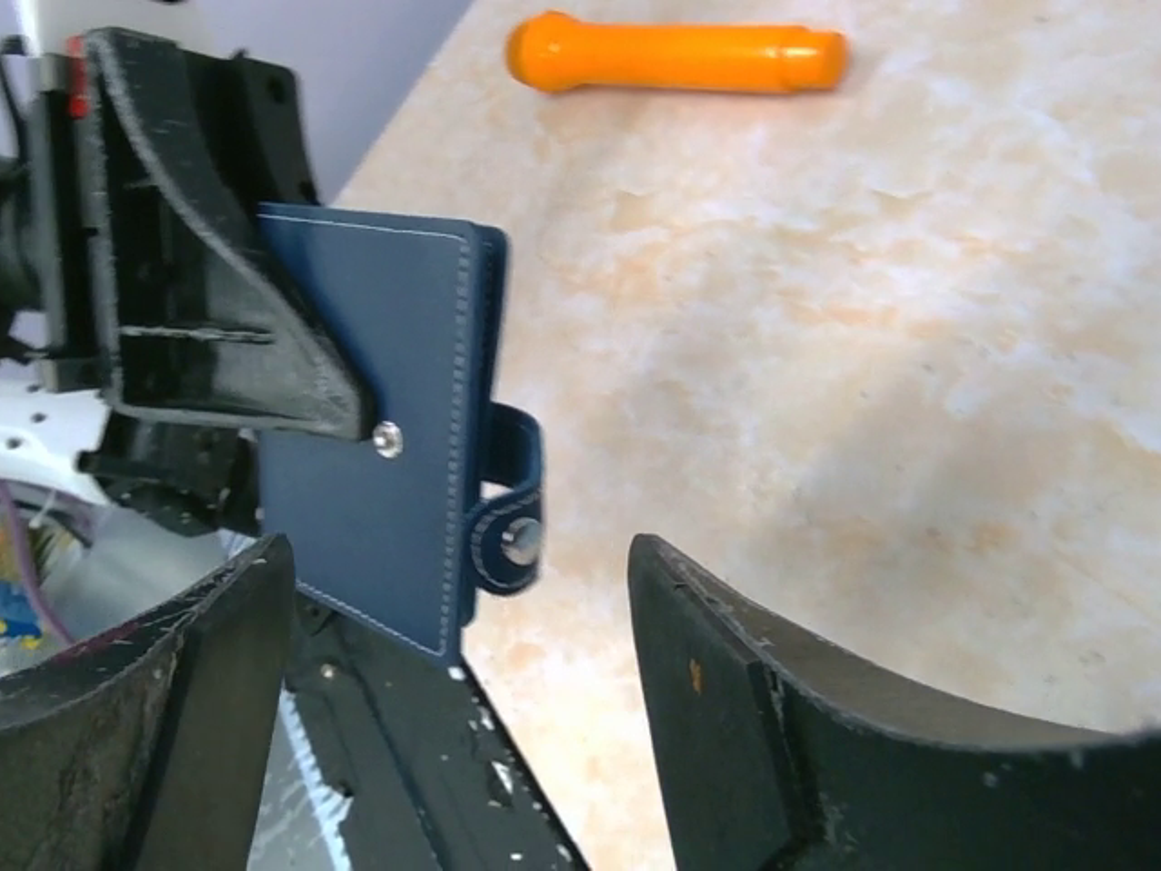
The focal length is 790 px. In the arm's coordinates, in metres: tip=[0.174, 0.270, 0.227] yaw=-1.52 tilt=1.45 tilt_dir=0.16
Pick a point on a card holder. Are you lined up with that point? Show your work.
Card holder: pixel (405, 543)
Where the gripper would land, going straight down: (838, 721)
Error right in the image ≈ -0.035 m
Error up in the image ≈ 0.018 m
Image right, in the arm's axes = (cos(yaw), sin(yaw)) = (cos(-1.52), sin(-1.52)) = (0.051, -0.999)
Image up, in the arm's axes = (-sin(yaw), cos(yaw)) = (0.999, 0.051)
Move = error right × image right + error up × image up = -0.035 × (0.051, -0.999) + 0.018 × (0.999, 0.051) = (0.016, 0.036) m
Goal = tip + move = (0.174, 0.270) + (0.016, 0.036) = (0.190, 0.306) m
Distance to move = √(0.016² + 0.036²) = 0.039 m
Lined up (within 0.02 m)? 0.039 ≥ 0.02, so no
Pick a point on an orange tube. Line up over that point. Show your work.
Orange tube: pixel (784, 58)
Where the gripper would land, going straight down: (838, 721)
Error right in the image ≈ 0.056 m (measured in the arm's xy plane; from this camera angle, the point appears left of the landing spot)
Error up in the image ≈ 0.302 m
Image right, in the arm's axes = (cos(yaw), sin(yaw)) = (cos(-1.52), sin(-1.52)) = (0.051, -0.999)
Image up, in the arm's axes = (-sin(yaw), cos(yaw)) = (0.999, 0.051)
Move = error right × image right + error up × image up = 0.056 × (0.051, -0.999) + 0.302 × (0.999, 0.051) = (0.305, -0.041) m
Goal = tip + move = (0.174, 0.270) + (0.305, -0.041) = (0.479, 0.229) m
Distance to move = √(0.305² + (-0.041)²) = 0.308 m
Lined up before the move (within 0.02 m)? 0.308 ≥ 0.02, so no
